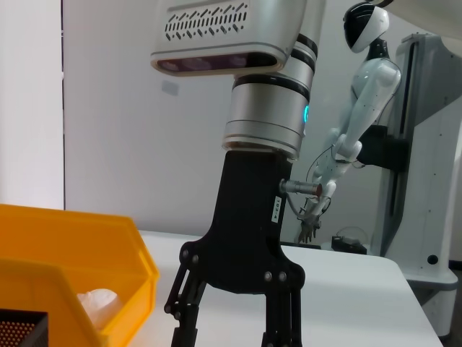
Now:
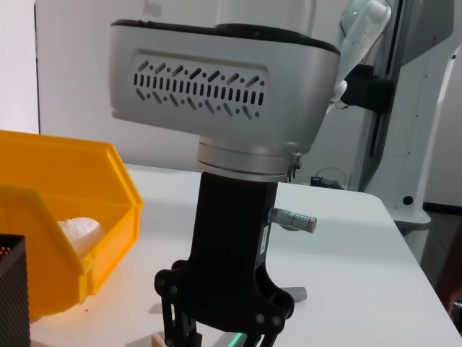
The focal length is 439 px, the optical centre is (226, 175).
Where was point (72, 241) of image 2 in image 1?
[91, 313]
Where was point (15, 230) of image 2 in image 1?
[39, 306]
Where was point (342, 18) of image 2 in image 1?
[353, 82]
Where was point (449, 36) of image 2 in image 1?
[460, 95]
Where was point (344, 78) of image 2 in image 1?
[359, 138]
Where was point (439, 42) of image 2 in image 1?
[450, 102]
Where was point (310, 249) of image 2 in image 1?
[325, 317]
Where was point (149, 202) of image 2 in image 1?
[166, 270]
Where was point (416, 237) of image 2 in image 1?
[444, 298]
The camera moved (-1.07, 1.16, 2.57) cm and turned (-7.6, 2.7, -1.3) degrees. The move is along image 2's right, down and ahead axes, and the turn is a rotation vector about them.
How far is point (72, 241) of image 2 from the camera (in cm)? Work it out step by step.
Match in image 1: (91, 313)
Lens distortion: small
With the camera's turn undone = (91, 313) rotated by (7.6, -2.7, 1.3) degrees = (70, 250)
Disparity in y = 250 - 241 = 9 px, too small to triangulate
Depth by eye ≈ 40.7 cm
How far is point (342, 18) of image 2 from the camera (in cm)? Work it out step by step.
Match in image 1: (353, 82)
Lens distortion: small
With the camera's turn undone = (353, 82) rotated by (7.6, -2.7, 1.3) degrees = (338, 23)
Disparity in y = 23 - 18 = 5 px, too small to triangulate
Depth by eye ≈ 189.6 cm
